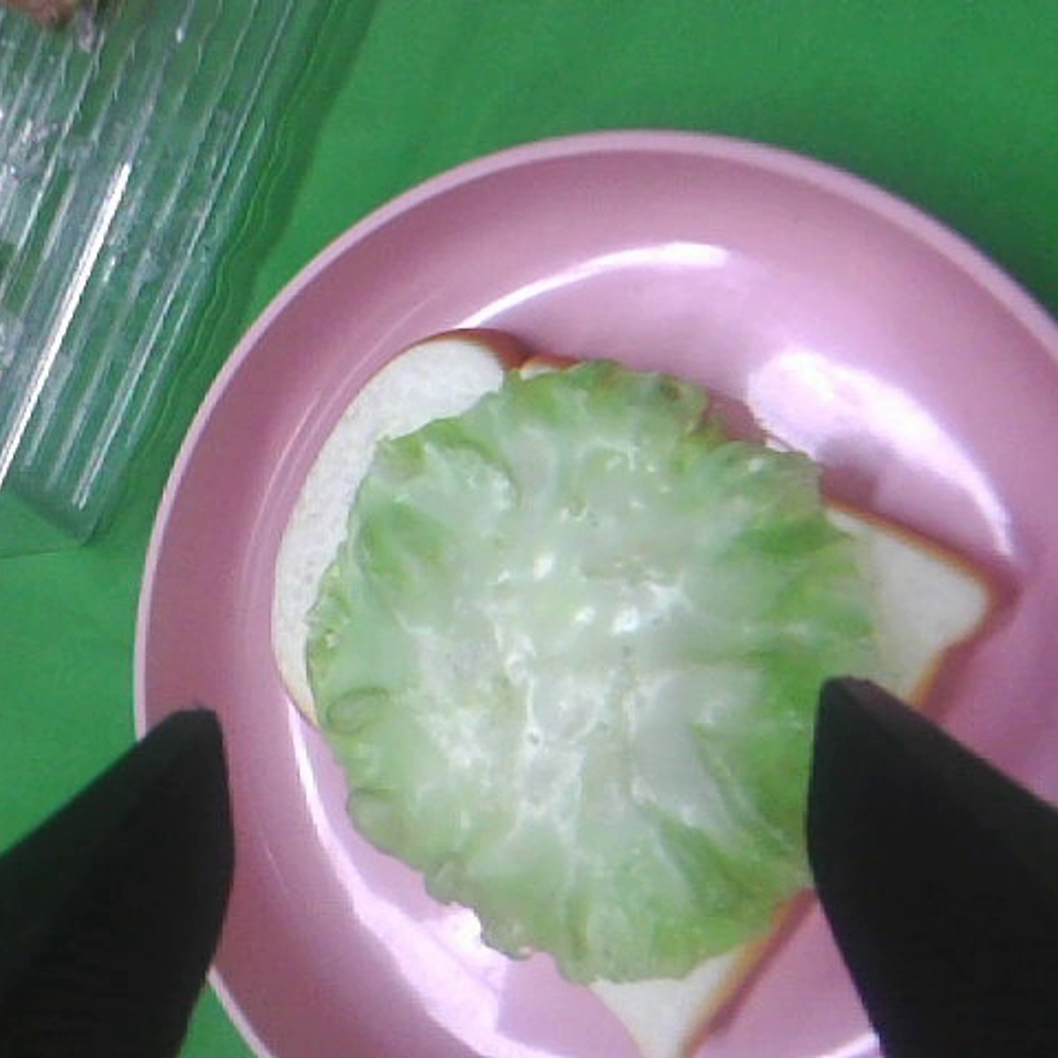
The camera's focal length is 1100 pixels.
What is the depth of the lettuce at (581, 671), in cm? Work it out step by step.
Real size ≈ 11.9 cm
Endpoints: (500, 949), (667, 378)
Size in pixels = √((667 − 500)² + (949 − 378)²) = 595 px
Distance from the camera = focal length × real size / size in pixels = 1100 × 11.9 / 595 = 22.0 cm
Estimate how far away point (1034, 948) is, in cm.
7.5
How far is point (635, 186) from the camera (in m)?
0.22
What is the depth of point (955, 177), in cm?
21.5
